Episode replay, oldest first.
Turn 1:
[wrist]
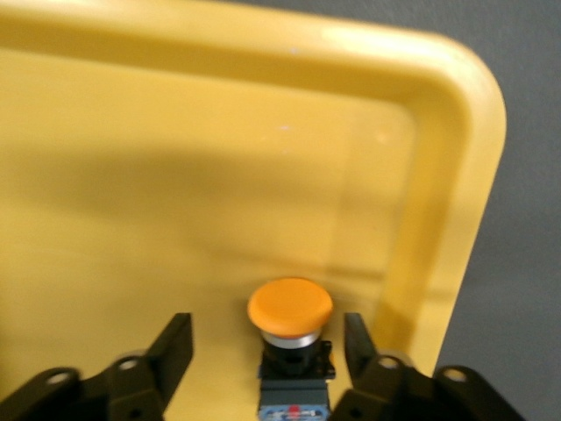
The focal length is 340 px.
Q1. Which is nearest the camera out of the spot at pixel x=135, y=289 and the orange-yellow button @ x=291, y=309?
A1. That would be the orange-yellow button @ x=291, y=309.

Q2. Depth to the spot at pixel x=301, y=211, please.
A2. The spot at pixel x=301, y=211 sits about 16.8 centimetres away.

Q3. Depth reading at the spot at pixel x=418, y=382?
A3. 10.8 centimetres or so.

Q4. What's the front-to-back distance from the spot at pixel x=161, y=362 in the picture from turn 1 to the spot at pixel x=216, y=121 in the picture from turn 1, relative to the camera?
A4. Looks like 3.7 centimetres.

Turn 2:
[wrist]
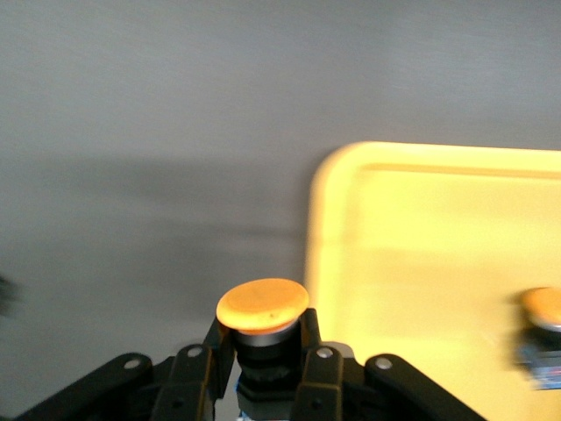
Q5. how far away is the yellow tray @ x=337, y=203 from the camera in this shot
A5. The yellow tray @ x=337, y=203 sits about 24.4 centimetres away.

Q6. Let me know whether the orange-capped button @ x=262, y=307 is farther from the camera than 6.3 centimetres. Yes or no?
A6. yes

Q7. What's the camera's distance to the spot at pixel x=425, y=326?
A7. The spot at pixel x=425, y=326 sits about 30.1 centimetres away.

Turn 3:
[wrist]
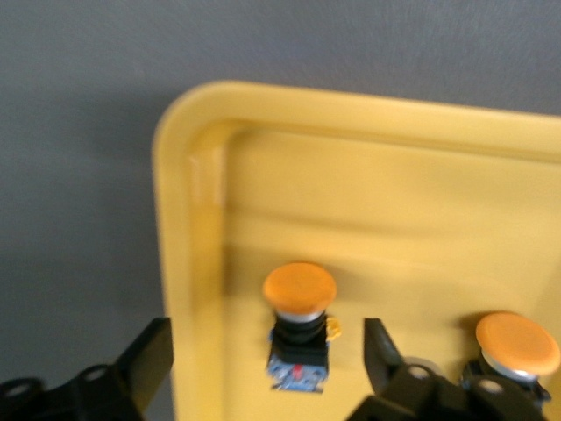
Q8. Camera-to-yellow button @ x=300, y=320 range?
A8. The yellow button @ x=300, y=320 sits about 17.8 centimetres away.

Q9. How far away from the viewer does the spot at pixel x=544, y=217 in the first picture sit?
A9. Close to 16.9 centimetres.

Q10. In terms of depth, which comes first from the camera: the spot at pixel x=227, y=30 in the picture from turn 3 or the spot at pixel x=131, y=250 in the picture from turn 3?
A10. The spot at pixel x=227, y=30 in the picture from turn 3 is closer.

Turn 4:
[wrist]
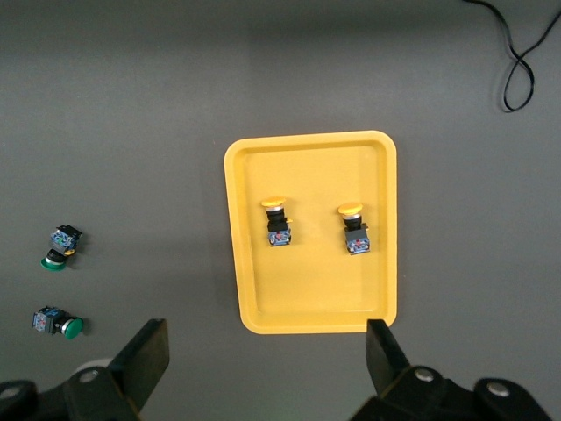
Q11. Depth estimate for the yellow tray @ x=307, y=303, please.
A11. 60.4 centimetres or so.

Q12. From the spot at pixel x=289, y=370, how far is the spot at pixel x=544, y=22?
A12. That's roughly 69.5 centimetres.

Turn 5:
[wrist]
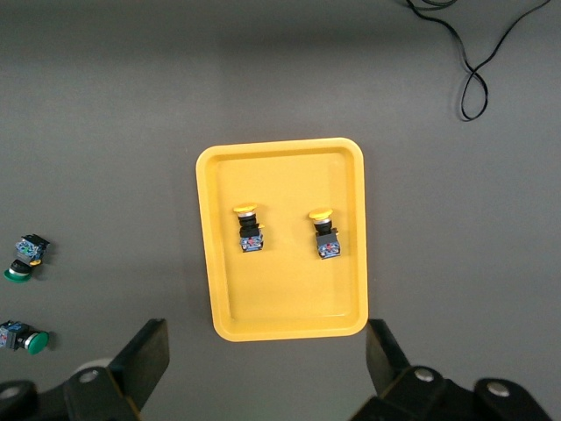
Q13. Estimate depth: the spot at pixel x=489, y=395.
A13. It's about 9.4 centimetres away.

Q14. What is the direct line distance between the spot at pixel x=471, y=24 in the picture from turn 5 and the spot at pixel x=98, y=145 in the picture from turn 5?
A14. It comes to 63.1 centimetres.

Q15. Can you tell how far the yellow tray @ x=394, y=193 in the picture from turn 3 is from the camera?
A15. 18.0 centimetres from the camera.

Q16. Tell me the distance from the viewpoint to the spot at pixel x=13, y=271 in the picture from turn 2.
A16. 31.2 centimetres from the camera.

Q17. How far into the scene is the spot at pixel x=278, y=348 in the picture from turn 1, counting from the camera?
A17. 15.3 centimetres or so.

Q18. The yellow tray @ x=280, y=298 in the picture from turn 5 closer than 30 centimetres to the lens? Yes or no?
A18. no

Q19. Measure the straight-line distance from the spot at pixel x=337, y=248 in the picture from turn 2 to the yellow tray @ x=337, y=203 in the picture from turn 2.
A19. About 4.2 centimetres, straight-line.

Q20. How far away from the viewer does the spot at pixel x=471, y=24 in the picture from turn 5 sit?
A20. Its depth is about 52.2 centimetres.

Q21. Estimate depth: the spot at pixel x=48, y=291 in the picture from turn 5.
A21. Somewhere near 61.5 centimetres.

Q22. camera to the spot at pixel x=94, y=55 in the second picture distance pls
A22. It's roughly 25.1 centimetres from the lens.

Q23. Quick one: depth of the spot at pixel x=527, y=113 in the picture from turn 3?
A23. I'd say 16.0 centimetres.

